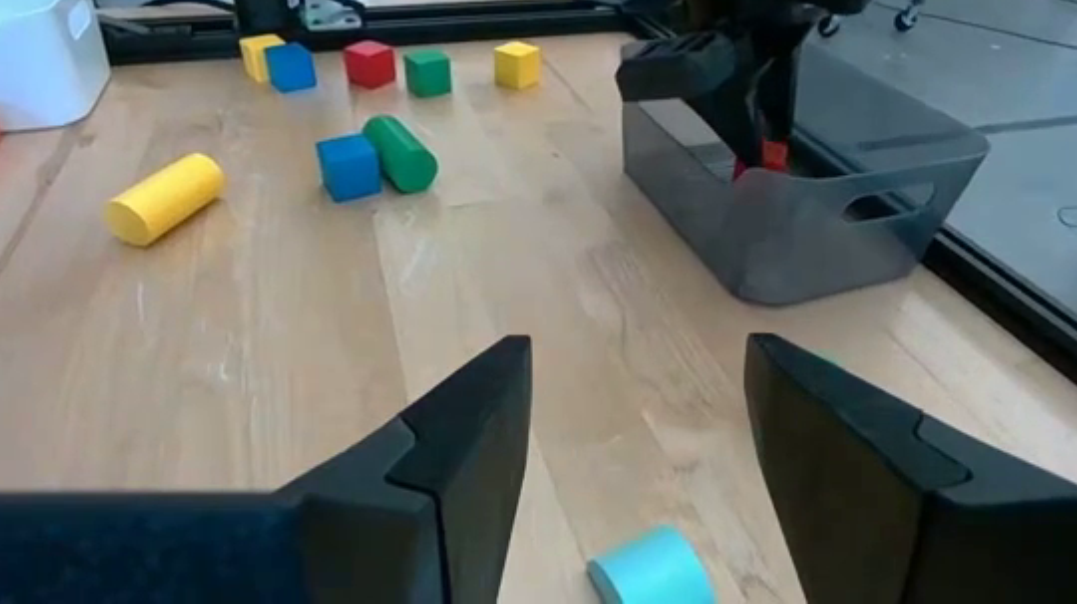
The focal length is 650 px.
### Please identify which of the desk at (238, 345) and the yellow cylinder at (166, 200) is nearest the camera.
The desk.

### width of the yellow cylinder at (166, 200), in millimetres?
32mm.

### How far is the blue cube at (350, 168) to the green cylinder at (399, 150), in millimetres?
33mm.

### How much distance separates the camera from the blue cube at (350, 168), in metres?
0.397m.

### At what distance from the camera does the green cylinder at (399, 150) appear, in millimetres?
408mm.

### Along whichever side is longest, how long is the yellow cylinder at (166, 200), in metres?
0.068m.

